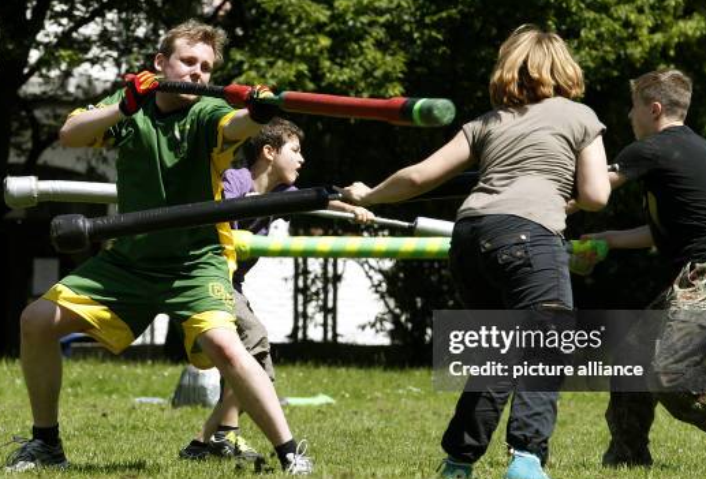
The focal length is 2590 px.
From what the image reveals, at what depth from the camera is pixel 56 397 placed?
1147 centimetres

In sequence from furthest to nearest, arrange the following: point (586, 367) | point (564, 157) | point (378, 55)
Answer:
point (378, 55) → point (586, 367) → point (564, 157)

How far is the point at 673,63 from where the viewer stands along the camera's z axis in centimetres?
3517

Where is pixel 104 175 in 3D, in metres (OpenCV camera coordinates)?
(-3.85, -0.99, 40.20)

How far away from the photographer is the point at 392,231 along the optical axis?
35.4 meters

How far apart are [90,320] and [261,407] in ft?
2.68

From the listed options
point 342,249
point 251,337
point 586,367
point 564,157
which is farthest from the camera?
point 586,367

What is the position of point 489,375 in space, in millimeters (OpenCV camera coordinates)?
(541, 541, 10277)

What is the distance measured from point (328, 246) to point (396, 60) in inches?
536

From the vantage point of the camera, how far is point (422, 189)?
32.8 ft

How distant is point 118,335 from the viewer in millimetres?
10929

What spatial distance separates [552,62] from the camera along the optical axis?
10201 mm

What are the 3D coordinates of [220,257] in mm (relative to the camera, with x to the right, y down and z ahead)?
(-566, 76, 11089)

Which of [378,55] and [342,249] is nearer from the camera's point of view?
[342,249]

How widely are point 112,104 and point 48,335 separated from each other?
1010 mm

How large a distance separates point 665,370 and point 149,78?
314 cm

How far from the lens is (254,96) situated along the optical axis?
986 cm

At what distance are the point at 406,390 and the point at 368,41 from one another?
5.95 m

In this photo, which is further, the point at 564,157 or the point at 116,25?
the point at 116,25

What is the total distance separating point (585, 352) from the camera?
25409 mm

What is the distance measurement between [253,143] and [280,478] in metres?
4.40

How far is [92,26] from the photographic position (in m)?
35.8
